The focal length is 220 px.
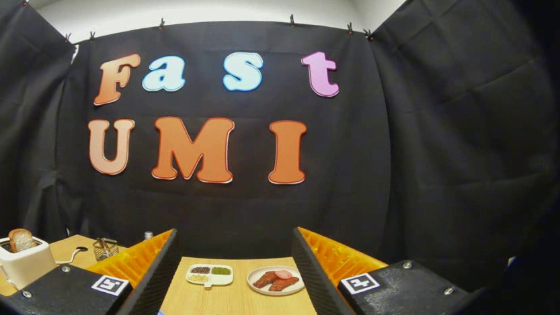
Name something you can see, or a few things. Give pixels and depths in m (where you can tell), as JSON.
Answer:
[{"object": "small wire rack", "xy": [105, 248]}, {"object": "white divided dish", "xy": [210, 275], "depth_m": 0.641}, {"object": "white toaster", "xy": [21, 264]}, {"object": "white plate", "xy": [276, 281], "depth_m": 0.623}]

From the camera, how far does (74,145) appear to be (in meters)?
0.844

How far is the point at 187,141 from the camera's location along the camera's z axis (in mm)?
942

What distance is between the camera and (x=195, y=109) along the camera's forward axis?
0.968 meters

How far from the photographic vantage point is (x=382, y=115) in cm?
102.6

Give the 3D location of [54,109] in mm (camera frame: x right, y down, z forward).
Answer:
(-1350, -309, 772)

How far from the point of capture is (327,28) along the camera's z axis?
1.137 meters

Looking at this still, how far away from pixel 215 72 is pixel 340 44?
2.500 feet

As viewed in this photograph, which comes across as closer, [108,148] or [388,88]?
[108,148]

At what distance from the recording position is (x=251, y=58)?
3.426 feet

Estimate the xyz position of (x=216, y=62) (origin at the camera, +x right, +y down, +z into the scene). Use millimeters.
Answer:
(-318, -573, 1017)

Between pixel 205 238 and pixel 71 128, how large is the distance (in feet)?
3.473

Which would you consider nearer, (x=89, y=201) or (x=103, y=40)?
(x=89, y=201)

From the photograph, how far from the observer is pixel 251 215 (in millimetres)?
957

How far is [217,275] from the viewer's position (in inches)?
25.26

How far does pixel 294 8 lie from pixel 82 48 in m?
1.755

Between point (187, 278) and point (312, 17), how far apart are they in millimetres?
2096
